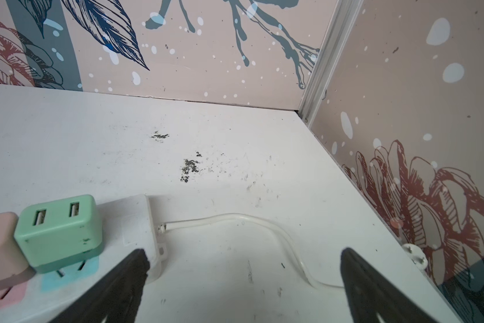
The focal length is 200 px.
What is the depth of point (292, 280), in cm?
20.6
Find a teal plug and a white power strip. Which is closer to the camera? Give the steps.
Teal plug: pixel (57, 231), depth ≈ 12.9 cm
White power strip: pixel (129, 230), depth ≈ 18.4 cm
Compare the depths: 12.9 < 18.4
Answer: teal plug
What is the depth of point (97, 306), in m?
0.06
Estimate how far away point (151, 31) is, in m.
0.42
